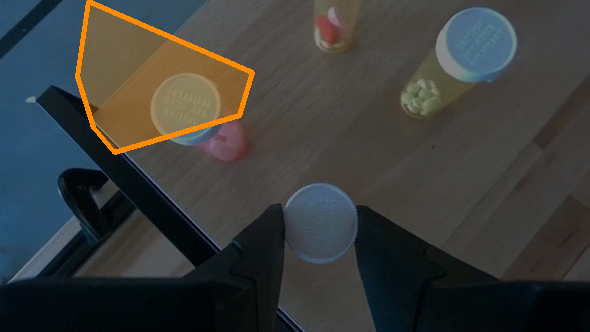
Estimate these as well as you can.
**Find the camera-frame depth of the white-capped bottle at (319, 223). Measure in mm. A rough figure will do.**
99

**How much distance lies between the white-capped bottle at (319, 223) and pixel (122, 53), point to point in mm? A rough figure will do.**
1438

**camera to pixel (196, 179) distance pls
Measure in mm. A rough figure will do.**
167

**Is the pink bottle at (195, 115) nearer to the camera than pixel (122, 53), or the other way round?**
pink bottle at (195, 115)

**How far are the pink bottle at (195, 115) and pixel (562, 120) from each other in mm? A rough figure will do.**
372

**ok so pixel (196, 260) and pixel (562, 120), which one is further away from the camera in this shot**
pixel (562, 120)

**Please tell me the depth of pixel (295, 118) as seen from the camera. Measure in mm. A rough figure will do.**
169

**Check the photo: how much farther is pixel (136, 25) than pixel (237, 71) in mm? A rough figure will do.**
1071

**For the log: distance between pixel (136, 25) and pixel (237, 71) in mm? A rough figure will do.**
1363

